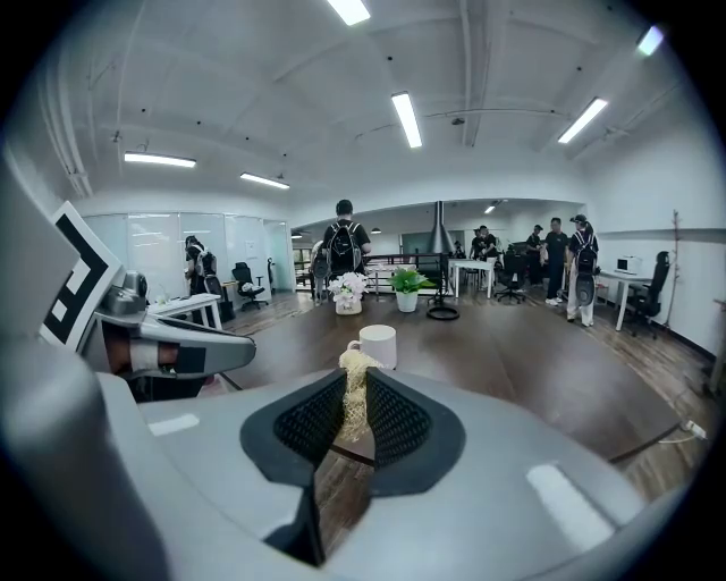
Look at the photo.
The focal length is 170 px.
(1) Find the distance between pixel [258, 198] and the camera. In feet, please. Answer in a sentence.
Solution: Pixel [258, 198] has a depth from the camera of 13.3 feet.
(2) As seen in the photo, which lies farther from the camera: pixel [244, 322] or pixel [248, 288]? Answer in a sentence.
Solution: Looking at pixel [244, 322] and pixel [248, 288], the one further back is pixel [248, 288].
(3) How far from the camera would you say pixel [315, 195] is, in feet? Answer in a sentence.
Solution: The image puts pixel [315, 195] at a depth of 14.1 feet.
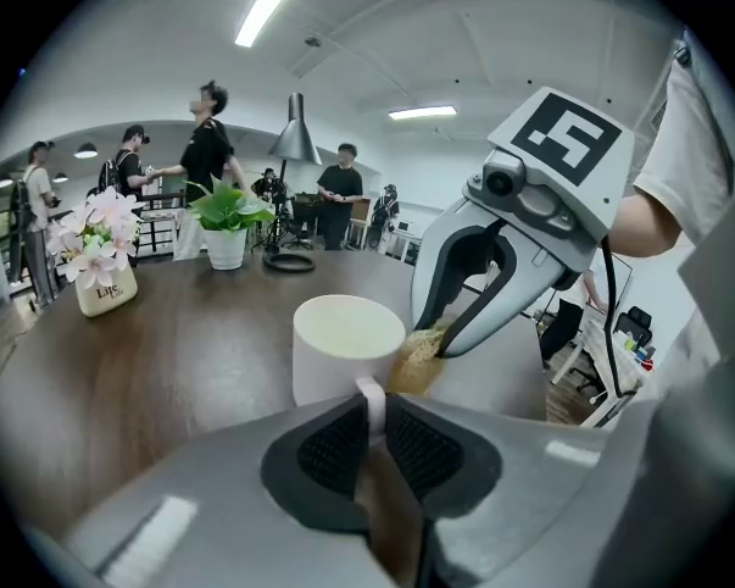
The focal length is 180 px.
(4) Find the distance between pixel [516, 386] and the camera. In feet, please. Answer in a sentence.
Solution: Pixel [516, 386] has a depth from the camera of 0.7 feet.
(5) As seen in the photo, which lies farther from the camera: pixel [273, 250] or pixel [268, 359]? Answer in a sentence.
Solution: Looking at pixel [273, 250] and pixel [268, 359], the one further back is pixel [273, 250].
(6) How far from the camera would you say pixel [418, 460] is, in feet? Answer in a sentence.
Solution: The image puts pixel [418, 460] at a depth of 0.2 feet.
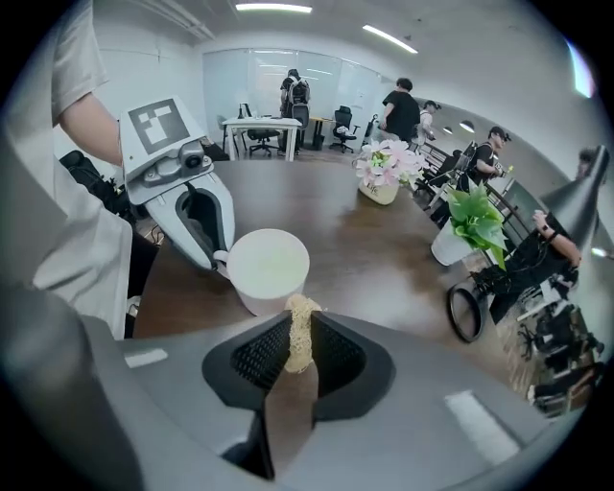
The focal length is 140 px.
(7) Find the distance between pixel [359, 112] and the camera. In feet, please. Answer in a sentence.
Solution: Pixel [359, 112] has a depth from the camera of 10.1 feet.
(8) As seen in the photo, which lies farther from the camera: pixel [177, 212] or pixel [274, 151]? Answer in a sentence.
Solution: Looking at pixel [177, 212] and pixel [274, 151], the one further back is pixel [274, 151].
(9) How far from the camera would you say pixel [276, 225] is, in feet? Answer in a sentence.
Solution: The image puts pixel [276, 225] at a depth of 1.0 feet.
